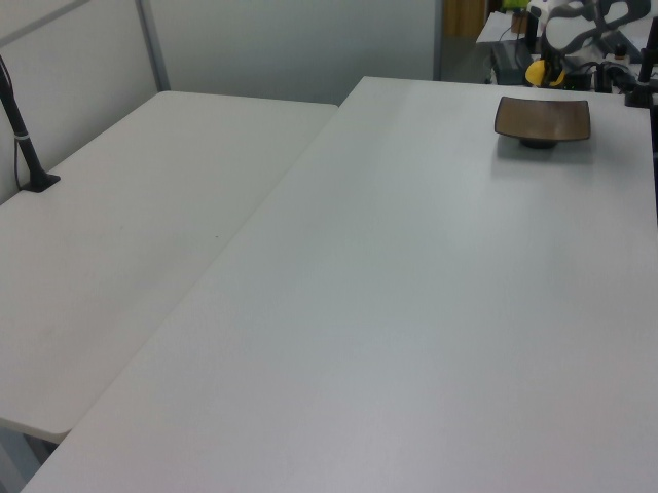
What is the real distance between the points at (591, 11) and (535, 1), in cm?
27.6
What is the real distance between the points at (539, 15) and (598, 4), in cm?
26.9
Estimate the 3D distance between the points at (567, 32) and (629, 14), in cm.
14.3
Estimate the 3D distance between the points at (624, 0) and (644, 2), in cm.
3.6
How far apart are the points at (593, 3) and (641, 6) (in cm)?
9.9
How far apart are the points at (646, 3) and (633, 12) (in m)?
0.03
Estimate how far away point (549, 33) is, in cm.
131.3
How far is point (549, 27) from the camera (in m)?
1.31
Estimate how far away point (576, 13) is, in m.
1.25
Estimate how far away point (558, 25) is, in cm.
128.5
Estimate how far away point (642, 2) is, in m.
1.12
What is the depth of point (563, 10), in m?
1.28
